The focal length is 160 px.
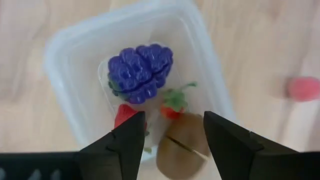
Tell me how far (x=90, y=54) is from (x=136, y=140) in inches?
4.76

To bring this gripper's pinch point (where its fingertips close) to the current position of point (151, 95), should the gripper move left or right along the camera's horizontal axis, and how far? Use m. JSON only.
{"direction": "left", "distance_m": 0.019}

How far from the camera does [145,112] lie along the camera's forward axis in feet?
0.571

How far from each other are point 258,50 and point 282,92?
63 mm

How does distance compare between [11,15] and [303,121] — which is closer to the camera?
[11,15]

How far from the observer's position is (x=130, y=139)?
7.1cm

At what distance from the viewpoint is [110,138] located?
68 mm

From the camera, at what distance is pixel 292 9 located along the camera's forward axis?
19.4cm

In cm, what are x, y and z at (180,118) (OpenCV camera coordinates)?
(1.8, 2.5, 15.3)

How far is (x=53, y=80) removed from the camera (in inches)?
6.39

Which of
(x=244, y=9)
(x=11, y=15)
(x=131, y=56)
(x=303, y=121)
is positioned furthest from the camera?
(x=303, y=121)

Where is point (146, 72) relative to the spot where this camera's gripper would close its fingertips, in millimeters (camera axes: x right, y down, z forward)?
(-22, -34, 20)

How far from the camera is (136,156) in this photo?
0.082 meters

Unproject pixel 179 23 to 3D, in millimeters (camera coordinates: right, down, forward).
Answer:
(20, -74, 176)

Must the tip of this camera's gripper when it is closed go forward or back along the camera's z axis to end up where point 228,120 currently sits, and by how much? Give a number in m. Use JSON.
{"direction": "back", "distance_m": 0.021}

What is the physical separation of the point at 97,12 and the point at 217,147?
16.4cm

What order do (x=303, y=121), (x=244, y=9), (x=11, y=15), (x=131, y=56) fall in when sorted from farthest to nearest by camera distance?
(x=303, y=121) > (x=244, y=9) > (x=11, y=15) > (x=131, y=56)

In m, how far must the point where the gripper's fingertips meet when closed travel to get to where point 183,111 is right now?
0.050

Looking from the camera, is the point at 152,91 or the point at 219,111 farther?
the point at 219,111

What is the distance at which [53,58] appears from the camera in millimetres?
160

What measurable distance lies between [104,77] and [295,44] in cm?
23.1

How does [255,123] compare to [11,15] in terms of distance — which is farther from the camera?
[255,123]

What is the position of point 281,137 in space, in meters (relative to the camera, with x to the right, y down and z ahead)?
(0.154, 0.059, 0.206)

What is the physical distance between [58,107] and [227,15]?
0.208 meters

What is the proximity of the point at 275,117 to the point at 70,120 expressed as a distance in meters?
0.241

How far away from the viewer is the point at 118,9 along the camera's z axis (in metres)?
0.166

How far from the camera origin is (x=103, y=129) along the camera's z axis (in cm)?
17.3
